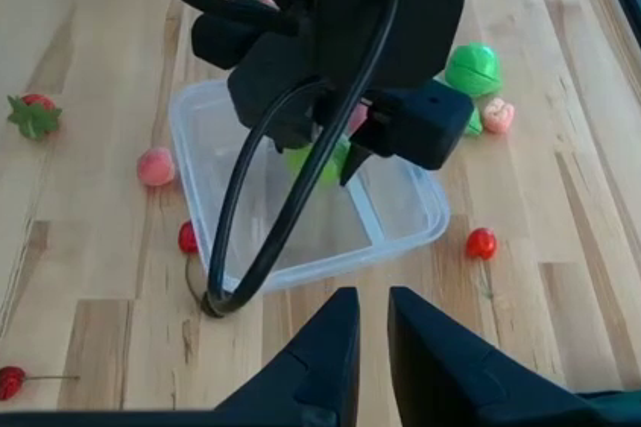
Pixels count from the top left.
Check whether the strawberry at (31, 116) measures more than 0.08 meters from side to side. True or false?
false
Say how far the strawberry at (31, 116) is from the green pc at (473, 66). A rough figure will do.
0.38 meters
depth of the green pc at (473, 66)
A rough figure will do.
0.45 meters
